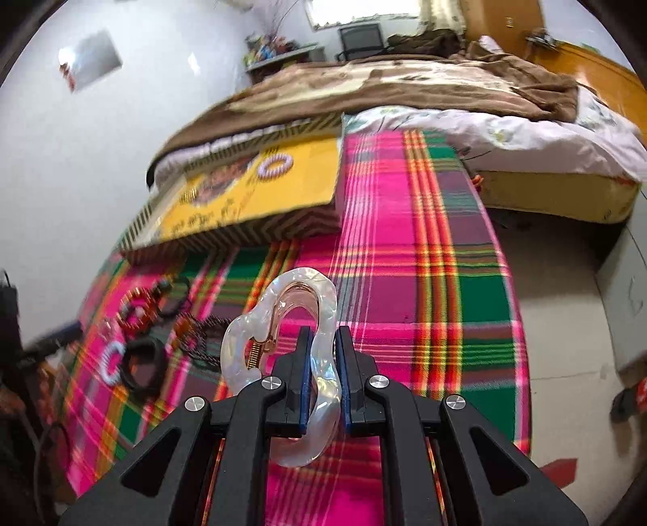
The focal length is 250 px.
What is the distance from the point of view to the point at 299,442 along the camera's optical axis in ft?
0.25

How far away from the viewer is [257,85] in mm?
924

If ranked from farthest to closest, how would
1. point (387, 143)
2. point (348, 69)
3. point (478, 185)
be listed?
point (348, 69), point (478, 185), point (387, 143)

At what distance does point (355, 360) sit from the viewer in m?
0.09

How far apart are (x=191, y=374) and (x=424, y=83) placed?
3.414 ft

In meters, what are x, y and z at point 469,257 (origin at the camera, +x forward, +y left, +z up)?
(0.164, -0.111, 0.011)

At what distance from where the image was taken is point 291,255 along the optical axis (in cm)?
21.4

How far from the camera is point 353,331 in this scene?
15.8cm

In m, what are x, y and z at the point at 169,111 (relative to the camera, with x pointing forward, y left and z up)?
(1.251, 1.085, 1.145)

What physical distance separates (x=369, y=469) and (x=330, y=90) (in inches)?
40.80

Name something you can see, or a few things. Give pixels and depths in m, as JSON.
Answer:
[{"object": "yellow striped cardboard box", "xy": [251, 194], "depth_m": 0.294}]

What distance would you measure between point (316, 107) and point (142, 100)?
4.538 feet

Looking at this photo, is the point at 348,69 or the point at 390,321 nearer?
the point at 390,321

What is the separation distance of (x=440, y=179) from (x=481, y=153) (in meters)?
0.35

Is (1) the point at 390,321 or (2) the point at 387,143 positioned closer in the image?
(1) the point at 390,321

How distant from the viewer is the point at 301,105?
692mm

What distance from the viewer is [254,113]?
0.76 metres

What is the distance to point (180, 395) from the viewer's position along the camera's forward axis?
0.15 meters
